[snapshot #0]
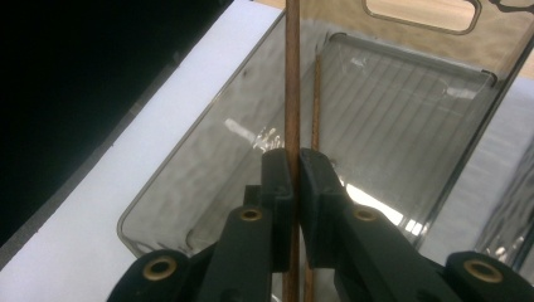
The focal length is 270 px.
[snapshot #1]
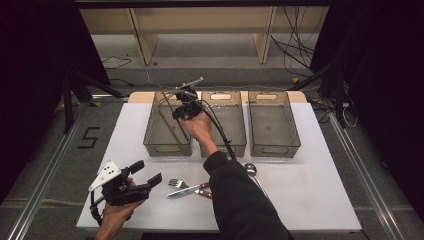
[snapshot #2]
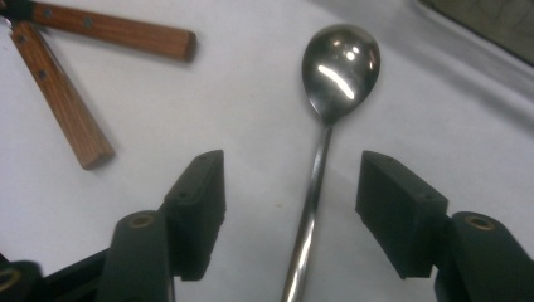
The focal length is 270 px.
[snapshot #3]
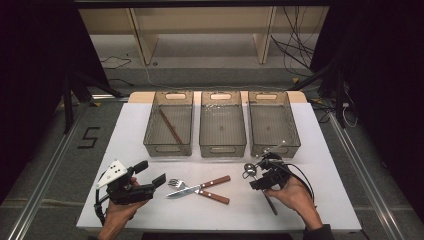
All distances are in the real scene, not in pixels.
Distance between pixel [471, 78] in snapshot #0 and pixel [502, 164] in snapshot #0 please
Around 7.4 cm.
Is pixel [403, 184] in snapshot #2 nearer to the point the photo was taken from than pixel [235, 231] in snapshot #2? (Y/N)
Y.
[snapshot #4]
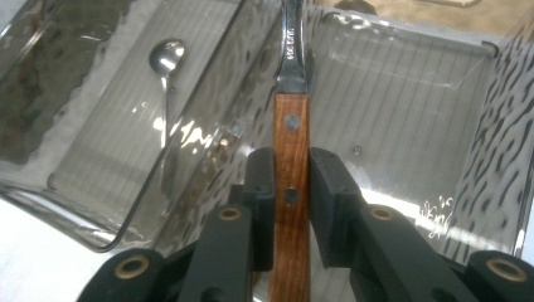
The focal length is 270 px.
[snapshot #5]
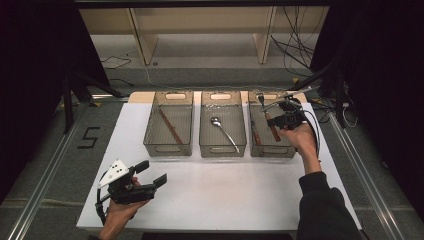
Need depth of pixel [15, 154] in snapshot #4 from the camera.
Around 25.3 cm.
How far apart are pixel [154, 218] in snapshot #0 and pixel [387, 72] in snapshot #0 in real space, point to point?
Around 23.2 cm.
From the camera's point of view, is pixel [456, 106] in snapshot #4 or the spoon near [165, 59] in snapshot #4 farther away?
The spoon near [165, 59] in snapshot #4.
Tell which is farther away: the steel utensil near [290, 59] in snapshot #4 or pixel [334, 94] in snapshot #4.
Pixel [334, 94] in snapshot #4.
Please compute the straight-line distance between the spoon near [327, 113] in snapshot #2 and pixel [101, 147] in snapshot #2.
Around 11.9 cm.
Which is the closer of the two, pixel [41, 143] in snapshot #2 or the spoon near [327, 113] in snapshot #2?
The spoon near [327, 113] in snapshot #2.
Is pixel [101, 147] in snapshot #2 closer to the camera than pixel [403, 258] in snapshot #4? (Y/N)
N.
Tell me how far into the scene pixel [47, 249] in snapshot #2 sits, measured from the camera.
Around 15.2 cm.
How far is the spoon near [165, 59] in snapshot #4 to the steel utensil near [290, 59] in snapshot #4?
Around 22.7 cm.
